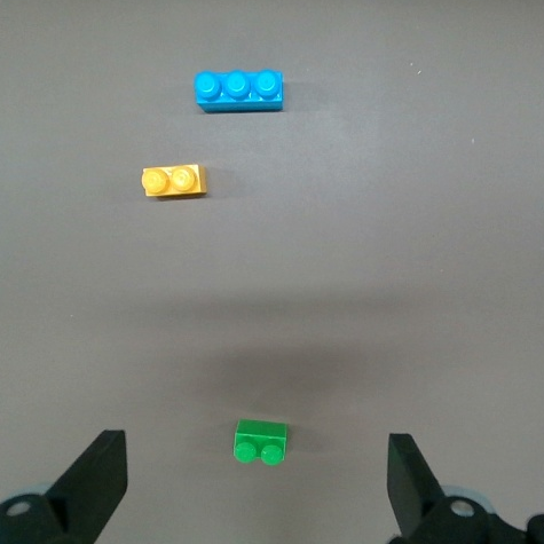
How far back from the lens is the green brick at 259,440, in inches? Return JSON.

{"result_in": 21.3}

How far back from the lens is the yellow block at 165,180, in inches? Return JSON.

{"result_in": 19.7}

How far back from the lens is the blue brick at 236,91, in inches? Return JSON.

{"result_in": 18.6}

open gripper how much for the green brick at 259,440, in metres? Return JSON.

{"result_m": 0.062}

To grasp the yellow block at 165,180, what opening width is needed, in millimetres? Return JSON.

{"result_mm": 32}

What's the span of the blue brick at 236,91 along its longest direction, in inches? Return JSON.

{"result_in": 3.7}

